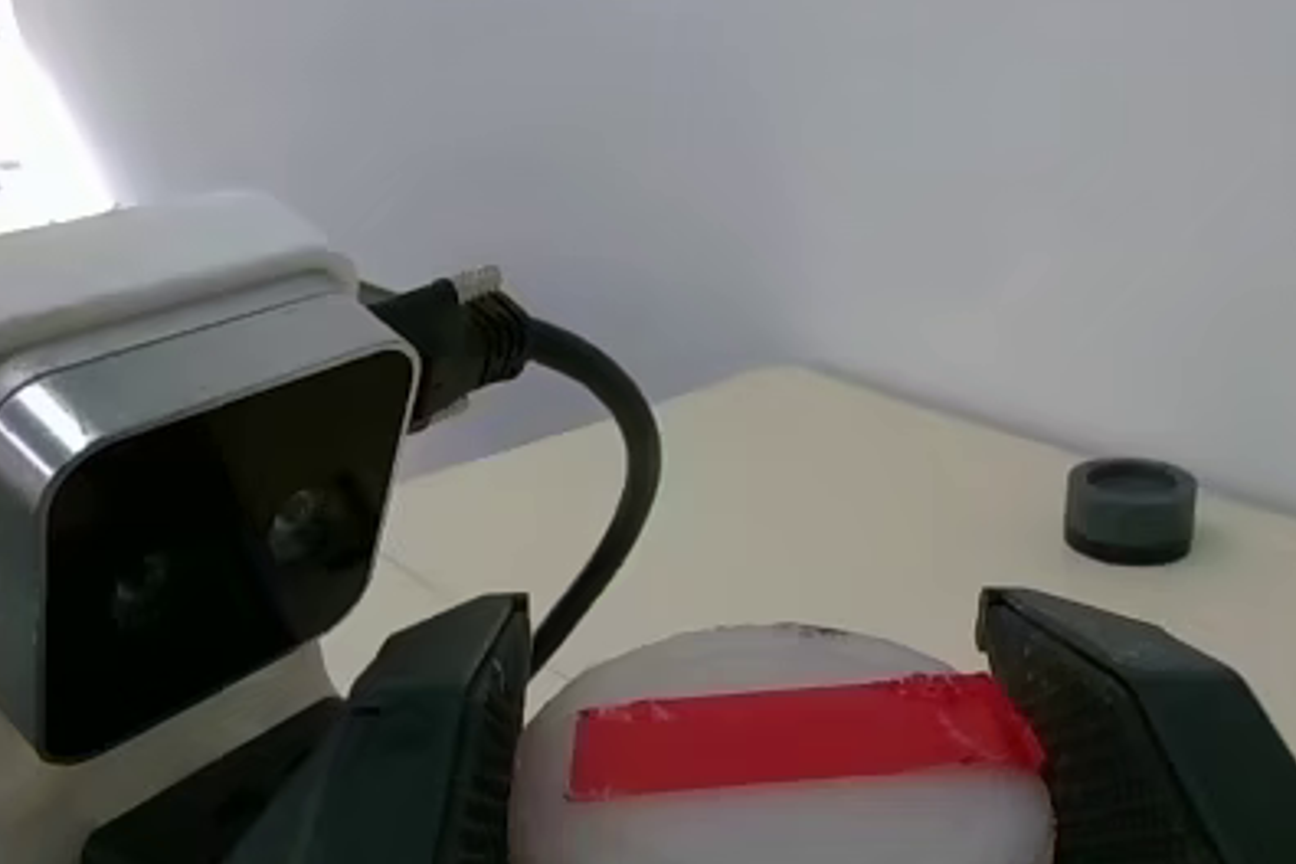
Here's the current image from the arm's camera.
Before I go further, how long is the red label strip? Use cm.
about 3.0 centimetres

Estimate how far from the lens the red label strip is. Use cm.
about 8.7 centimetres

